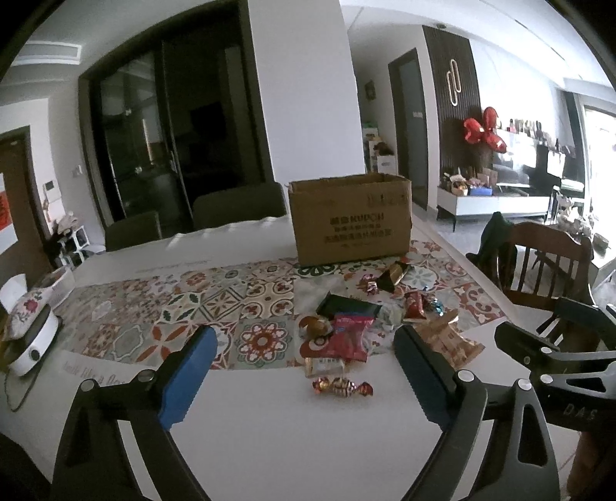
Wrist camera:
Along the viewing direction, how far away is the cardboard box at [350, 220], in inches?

The cardboard box at [350, 220] sits about 16.6 in away.

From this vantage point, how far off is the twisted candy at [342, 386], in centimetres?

It's 22.6 cm away.

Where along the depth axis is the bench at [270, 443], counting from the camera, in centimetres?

The bench at [270, 443] sits about 18.8 cm away.

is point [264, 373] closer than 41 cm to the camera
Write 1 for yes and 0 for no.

1

